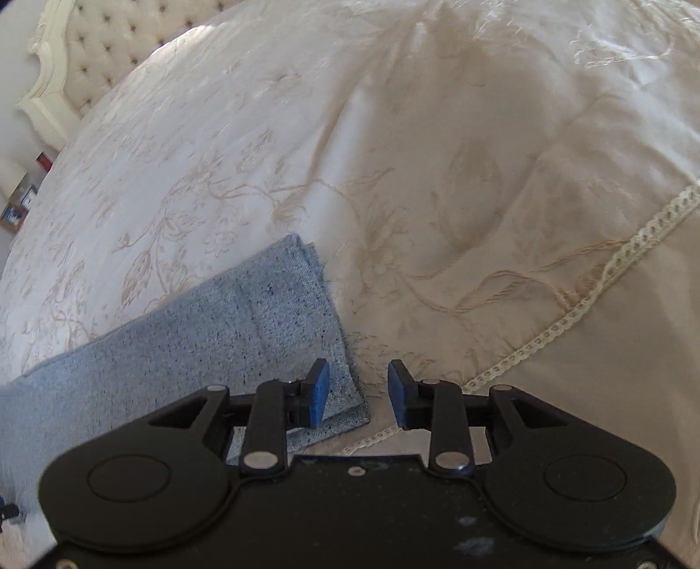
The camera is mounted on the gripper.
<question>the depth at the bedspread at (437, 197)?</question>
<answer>Around 18.7 centimetres.</answer>
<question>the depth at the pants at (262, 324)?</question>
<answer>Around 22.0 centimetres.</answer>
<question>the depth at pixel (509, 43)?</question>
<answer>Around 13.9 centimetres.</answer>
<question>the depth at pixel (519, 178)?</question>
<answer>Around 13.5 centimetres.</answer>
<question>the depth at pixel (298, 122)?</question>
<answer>Around 30.9 centimetres.</answer>
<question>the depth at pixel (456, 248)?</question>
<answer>Around 17.2 centimetres.</answer>
